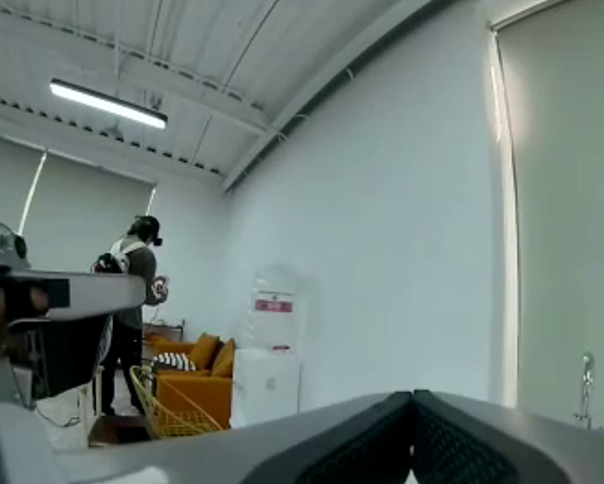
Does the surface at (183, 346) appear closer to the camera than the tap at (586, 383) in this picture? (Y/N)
N
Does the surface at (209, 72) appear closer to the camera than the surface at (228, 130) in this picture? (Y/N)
Y
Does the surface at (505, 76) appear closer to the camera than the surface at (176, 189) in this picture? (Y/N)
Y
